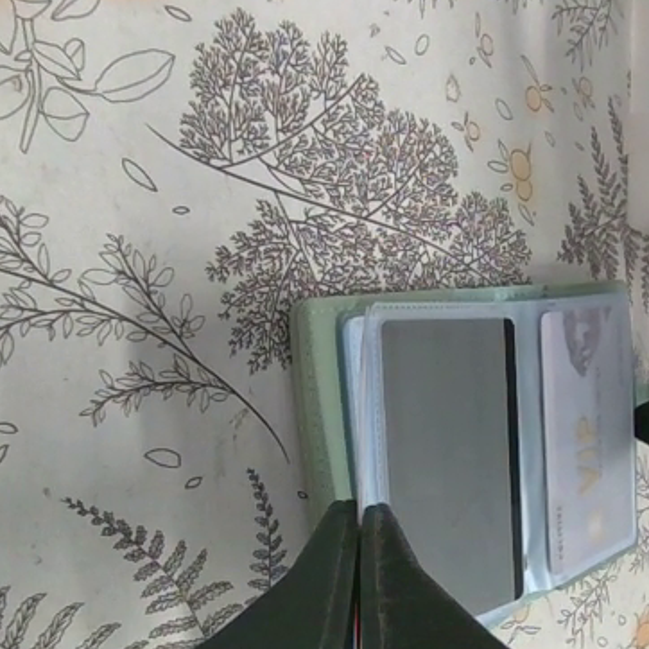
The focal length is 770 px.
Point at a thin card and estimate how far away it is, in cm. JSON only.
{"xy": [583, 348], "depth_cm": 25.6}
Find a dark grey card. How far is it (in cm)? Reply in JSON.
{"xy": [445, 357], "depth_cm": 21.0}
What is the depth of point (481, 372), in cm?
22.1
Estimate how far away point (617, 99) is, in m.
0.287
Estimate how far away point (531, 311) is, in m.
0.237
